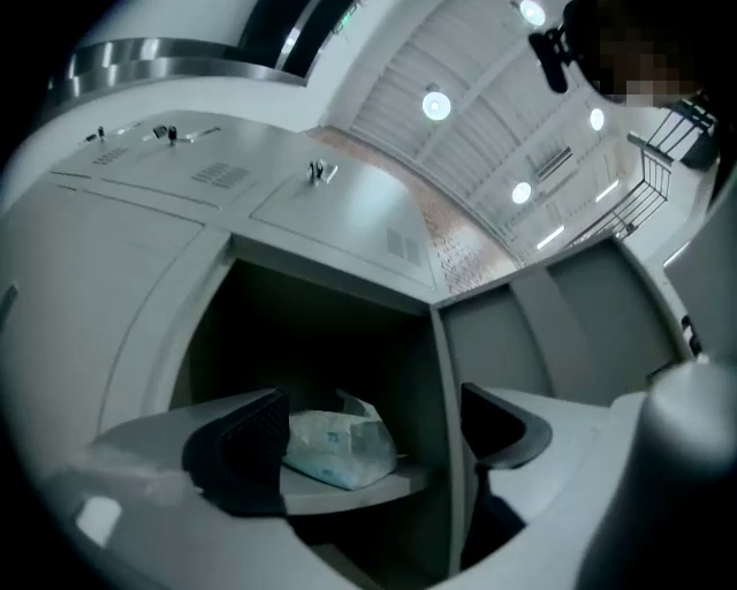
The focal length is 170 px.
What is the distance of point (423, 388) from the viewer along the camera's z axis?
0.629 feet

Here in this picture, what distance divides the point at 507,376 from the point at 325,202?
305 millimetres

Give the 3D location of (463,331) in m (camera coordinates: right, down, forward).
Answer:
(0.107, 0.040, 0.190)

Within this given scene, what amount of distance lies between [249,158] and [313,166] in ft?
0.39

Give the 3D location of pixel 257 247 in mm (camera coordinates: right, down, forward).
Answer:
(-109, -48, 144)

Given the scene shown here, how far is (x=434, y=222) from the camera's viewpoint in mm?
1679

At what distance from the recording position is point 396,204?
35.5 cm

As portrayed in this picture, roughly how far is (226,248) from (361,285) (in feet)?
0.45

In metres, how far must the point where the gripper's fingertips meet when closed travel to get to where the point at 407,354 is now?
0.14

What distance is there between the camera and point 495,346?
6.18 inches

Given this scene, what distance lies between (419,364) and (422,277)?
0.400 feet

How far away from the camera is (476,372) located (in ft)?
0.52

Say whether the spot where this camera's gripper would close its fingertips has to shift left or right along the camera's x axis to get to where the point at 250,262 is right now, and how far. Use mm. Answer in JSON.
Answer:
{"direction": "left", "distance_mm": 128}

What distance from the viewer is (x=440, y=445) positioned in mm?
144

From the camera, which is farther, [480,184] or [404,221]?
[480,184]

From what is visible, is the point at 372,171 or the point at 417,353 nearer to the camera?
the point at 417,353

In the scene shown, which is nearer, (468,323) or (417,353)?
(468,323)

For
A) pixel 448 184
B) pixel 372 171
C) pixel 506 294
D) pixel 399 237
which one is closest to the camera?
pixel 506 294

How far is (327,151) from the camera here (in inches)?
13.86

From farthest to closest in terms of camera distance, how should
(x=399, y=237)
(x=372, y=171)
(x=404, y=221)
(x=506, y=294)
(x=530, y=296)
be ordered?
(x=372, y=171), (x=404, y=221), (x=399, y=237), (x=506, y=294), (x=530, y=296)

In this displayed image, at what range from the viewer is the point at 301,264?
16.4 centimetres

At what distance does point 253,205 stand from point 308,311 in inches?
5.56

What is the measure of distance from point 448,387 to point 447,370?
18 millimetres

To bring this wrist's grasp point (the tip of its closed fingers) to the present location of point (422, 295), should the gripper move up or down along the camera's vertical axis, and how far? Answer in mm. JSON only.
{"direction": "up", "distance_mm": 56}

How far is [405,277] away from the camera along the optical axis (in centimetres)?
22.6

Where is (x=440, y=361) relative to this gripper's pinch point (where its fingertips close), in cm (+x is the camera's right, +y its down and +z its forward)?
(6.6, 1.7, 6.7)

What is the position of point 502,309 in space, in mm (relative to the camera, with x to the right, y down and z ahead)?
(144, 13, 166)
